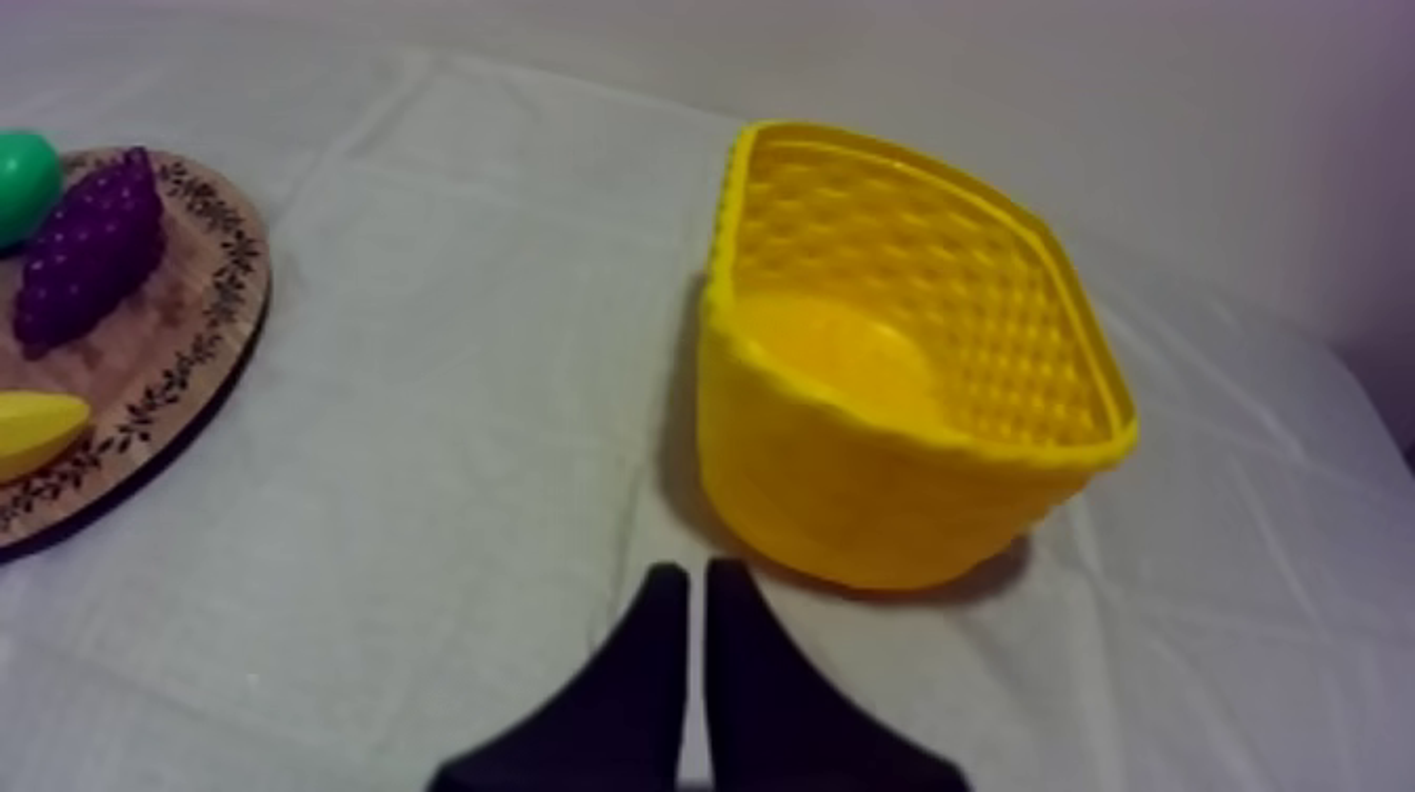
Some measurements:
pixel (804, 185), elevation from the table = 7.3 centimeters
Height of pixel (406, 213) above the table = 0.0 centimeters
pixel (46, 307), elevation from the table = 2.6 centimeters
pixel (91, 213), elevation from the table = 4.7 centimeters
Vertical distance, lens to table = 26.9 centimeters
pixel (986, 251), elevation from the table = 7.0 centimeters
